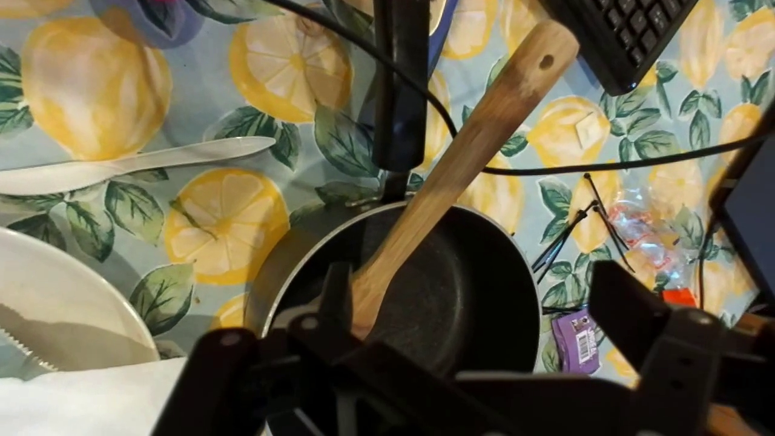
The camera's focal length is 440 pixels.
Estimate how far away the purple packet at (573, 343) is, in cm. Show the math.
Actual size: about 4.0 cm
Edge pixels: (557, 347), (596, 338)
Size in the image = sqrt((596 - 557)^2 + (347 - 338)^2) = 40 px
Distance = focal length * actual size / size in the image = 440 * 4.0 / 40 = 44.0 cm
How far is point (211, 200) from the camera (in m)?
0.280
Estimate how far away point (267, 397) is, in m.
0.113
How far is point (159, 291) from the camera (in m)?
0.277
